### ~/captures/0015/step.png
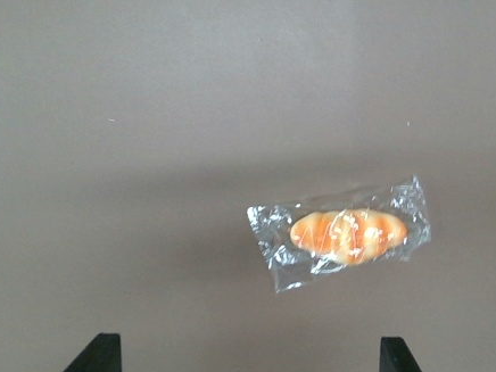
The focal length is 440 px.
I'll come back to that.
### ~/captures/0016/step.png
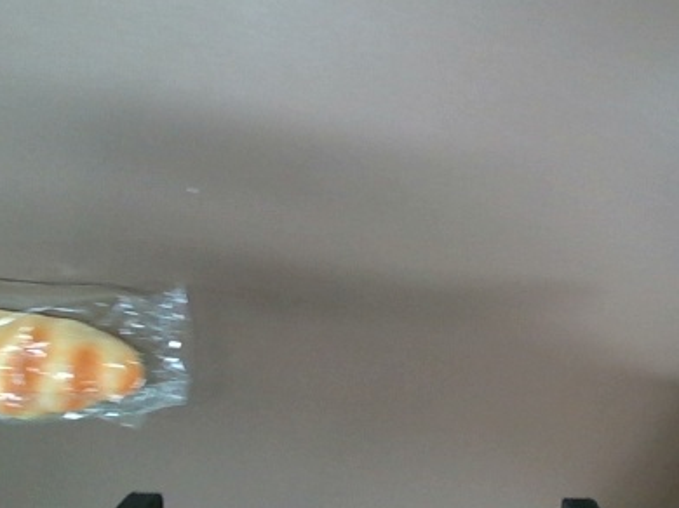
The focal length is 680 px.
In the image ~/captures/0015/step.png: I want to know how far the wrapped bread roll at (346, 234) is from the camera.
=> Roughly 50.2 cm.
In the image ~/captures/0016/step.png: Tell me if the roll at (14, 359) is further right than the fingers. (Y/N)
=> N.
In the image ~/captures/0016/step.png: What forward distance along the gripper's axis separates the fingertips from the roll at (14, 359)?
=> Roughly 23.5 cm.
